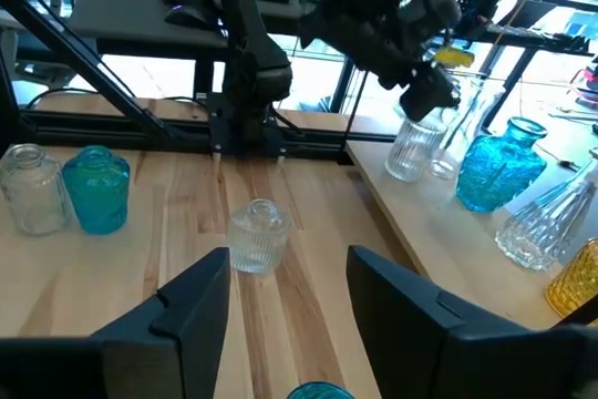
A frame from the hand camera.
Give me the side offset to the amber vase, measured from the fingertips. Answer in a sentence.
To be in line with the amber vase, the fingertips should slide 32.0 centimetres to the right.

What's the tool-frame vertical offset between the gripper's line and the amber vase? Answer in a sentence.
Looking through the wrist camera, the vertical separation between the gripper's forward line and the amber vase is 15.4 centimetres down.

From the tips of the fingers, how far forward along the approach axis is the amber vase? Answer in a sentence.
The axial distance from the jaws to the amber vase is 21.8 centimetres.

